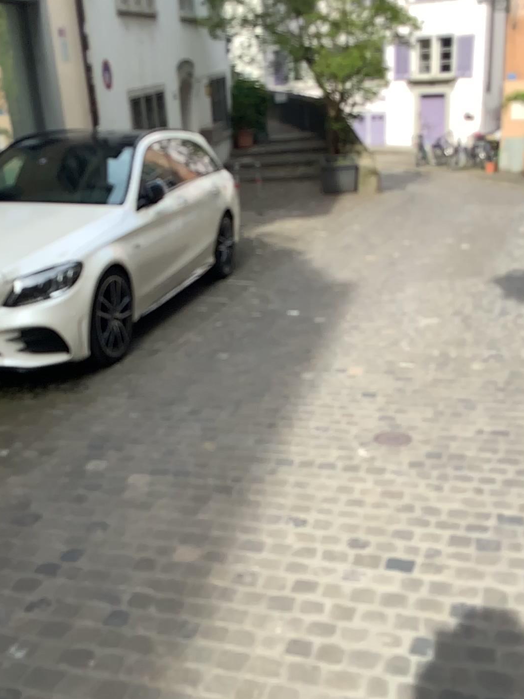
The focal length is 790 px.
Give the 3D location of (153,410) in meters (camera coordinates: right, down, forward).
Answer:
(-0.59, 0.33, 4.27)

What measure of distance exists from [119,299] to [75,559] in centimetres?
238

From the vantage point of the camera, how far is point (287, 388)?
14.8 ft

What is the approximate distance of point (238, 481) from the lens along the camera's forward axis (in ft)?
11.1

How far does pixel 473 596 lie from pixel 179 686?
0.97 meters

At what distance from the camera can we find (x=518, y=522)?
9.71ft

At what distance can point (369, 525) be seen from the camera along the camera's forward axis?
2.98 m

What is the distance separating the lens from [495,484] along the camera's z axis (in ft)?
10.7

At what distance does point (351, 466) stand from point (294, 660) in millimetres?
1310

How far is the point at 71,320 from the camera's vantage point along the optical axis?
4.62m

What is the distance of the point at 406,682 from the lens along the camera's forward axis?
217cm

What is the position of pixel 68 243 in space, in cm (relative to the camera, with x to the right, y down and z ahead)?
(-122, -67, 488)

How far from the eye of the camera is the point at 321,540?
2888 mm

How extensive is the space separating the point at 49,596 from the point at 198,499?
0.80 meters

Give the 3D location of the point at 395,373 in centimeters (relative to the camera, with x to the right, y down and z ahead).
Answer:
(79, 14, 468)

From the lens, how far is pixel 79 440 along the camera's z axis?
3.93 m
